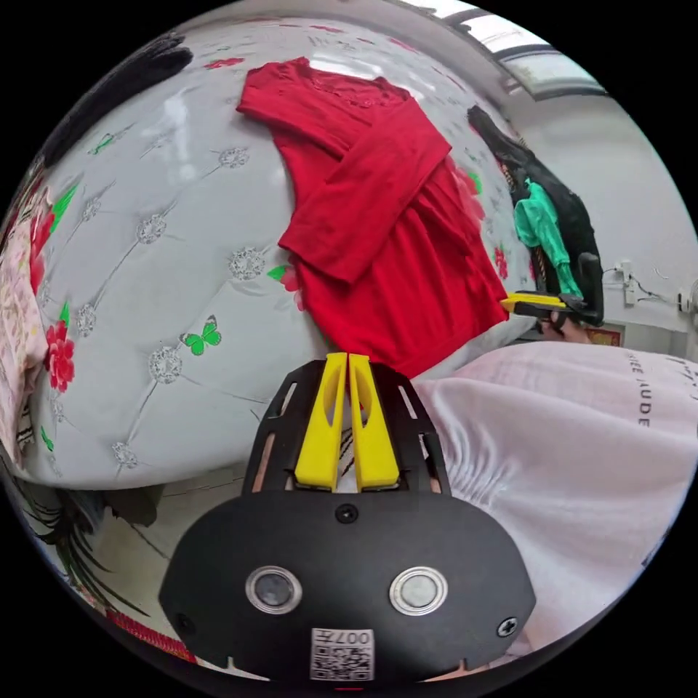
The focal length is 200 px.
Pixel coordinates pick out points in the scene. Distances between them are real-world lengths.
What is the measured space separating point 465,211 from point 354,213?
0.794ft

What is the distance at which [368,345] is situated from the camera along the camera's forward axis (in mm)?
204

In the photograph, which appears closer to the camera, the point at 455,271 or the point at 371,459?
the point at 371,459

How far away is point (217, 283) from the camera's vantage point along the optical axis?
0.470ft

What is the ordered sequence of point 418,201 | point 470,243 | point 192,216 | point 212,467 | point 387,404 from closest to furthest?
1. point 387,404
2. point 192,216
3. point 212,467
4. point 418,201
5. point 470,243

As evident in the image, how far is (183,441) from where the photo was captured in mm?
134

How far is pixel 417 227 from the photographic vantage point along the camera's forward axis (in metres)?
0.214

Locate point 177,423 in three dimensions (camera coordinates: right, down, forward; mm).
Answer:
(-153, 60, 131)

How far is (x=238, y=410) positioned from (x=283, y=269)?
13.1 centimetres

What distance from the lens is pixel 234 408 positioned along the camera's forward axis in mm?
155

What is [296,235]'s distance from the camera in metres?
0.159

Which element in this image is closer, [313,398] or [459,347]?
[313,398]

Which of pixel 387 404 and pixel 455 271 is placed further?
pixel 455 271

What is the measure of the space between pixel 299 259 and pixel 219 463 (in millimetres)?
207

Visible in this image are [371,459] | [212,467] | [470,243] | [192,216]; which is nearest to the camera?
[371,459]

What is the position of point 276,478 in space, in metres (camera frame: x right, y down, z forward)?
(-0.026, 0.042, 0.058)

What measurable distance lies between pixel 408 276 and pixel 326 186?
0.442 ft

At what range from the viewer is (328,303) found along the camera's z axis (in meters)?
0.185

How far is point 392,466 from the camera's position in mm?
64

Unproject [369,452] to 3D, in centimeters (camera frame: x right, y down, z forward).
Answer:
(0.6, 3.5, 6.8)

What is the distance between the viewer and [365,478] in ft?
0.197

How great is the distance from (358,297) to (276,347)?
0.092 m

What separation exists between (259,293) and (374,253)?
118 mm
